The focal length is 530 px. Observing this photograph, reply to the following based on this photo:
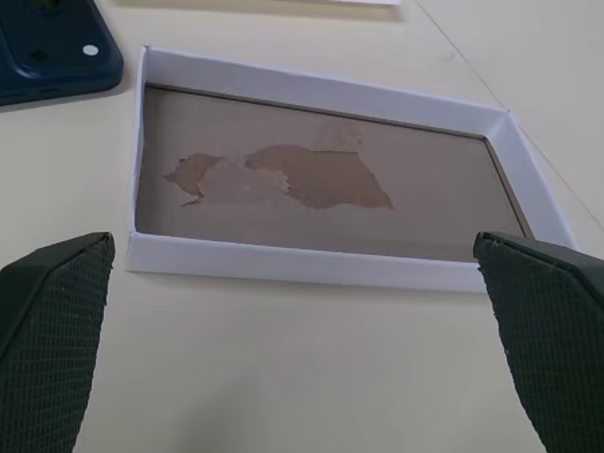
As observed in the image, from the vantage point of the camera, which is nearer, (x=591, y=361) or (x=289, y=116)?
(x=591, y=361)

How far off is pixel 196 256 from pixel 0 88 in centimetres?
10.2

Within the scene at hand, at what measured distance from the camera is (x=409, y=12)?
12.29 inches

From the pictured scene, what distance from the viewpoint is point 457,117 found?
0.259 meters

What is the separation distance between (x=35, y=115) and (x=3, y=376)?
0.160 metres

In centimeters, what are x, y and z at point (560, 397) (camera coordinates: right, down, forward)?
(3.6, 2.4, 7.8)

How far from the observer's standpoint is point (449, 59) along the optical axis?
297 millimetres

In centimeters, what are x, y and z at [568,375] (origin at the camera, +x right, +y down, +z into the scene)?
(3.6, 2.0, 7.7)

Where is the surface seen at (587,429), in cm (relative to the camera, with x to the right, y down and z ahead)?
(3.7, 2.6, 7.3)

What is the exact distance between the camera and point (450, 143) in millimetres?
261

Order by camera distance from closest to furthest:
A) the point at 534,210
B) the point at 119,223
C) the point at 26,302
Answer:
1. the point at 26,302
2. the point at 119,223
3. the point at 534,210

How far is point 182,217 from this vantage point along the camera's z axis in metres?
0.187

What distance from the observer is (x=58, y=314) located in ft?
0.231

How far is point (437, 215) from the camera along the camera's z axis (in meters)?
0.231

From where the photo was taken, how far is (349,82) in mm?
237

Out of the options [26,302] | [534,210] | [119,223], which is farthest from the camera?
[534,210]

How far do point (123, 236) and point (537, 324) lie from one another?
0.427 feet

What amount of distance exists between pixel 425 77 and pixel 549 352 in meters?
0.223

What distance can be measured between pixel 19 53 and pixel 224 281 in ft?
0.403

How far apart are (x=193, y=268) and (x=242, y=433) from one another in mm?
52

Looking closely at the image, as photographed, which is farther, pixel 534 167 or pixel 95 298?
pixel 534 167

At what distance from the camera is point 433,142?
0.843 ft
